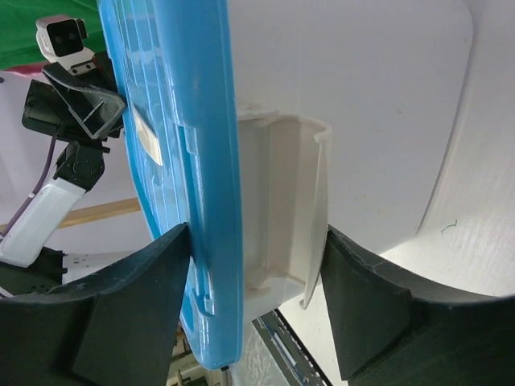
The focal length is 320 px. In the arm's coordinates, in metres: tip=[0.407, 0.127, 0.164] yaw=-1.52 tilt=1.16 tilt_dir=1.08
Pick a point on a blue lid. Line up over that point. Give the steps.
Blue lid: pixel (169, 46)
Where the gripper would land: (451, 178)
Offset right in the image ≈ 0.013 m, after correcting for the viewing angle (in raw pixels, the point is left of the landing spot)
Offset up in the image ≈ 0.078 m
Image right, in the arm's axes = (cos(yaw), sin(yaw)) = (cos(-1.52), sin(-1.52)) = (0.051, -0.999)
Image up, in the arm's axes = (-sin(yaw), cos(yaw)) = (0.999, 0.051)
Move = offset right × image right + offset up × image up = 0.013 × (0.051, -0.999) + 0.078 × (0.999, 0.051) = (0.079, -0.009) m
Target = tip + move = (0.407, 0.127) + (0.079, -0.009) = (0.486, 0.118) m
Distance to move = √(0.079² + (-0.009)²) = 0.080 m
Lined up already (within 0.02 m)? 0.080 ≥ 0.02, so no
